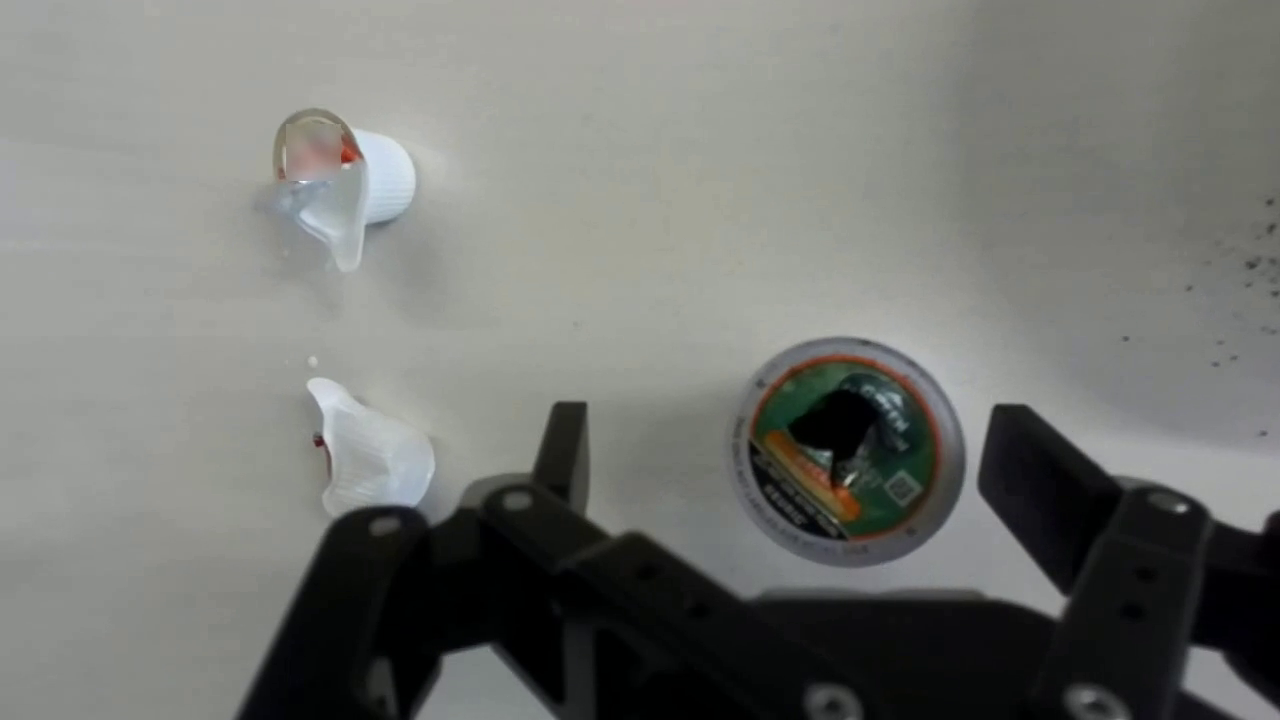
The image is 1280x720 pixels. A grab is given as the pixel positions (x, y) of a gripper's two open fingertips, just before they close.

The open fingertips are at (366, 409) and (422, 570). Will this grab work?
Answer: No

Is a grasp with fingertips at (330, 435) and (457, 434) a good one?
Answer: Yes

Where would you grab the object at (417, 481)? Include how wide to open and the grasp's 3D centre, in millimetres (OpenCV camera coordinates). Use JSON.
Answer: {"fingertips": [[296, 375], [480, 500]], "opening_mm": 81, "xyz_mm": [-87, 24, 243]}

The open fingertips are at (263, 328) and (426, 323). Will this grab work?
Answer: No

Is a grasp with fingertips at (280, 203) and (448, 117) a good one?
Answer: Yes

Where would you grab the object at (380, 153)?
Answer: [[342, 60], [388, 330]]

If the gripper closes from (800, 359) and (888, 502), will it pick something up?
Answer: No

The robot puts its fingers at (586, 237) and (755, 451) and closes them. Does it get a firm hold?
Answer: No

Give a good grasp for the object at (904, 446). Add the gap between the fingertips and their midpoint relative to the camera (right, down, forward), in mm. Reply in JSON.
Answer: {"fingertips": [[715, 382], [1006, 477]], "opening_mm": 69, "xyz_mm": [49, 15, 173]}

